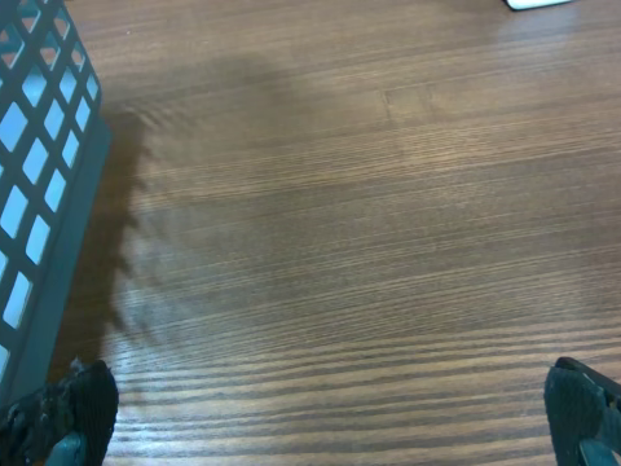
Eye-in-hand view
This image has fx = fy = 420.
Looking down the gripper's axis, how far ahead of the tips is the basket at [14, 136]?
About 0.141 meters.

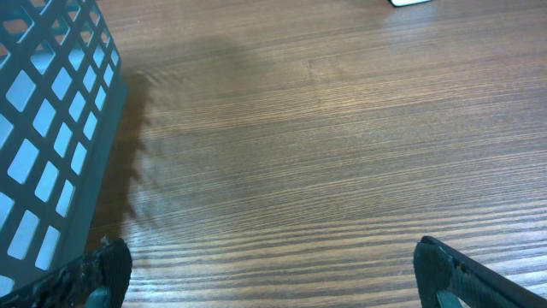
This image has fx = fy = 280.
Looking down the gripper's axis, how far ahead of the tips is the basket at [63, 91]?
About 0.140 meters.

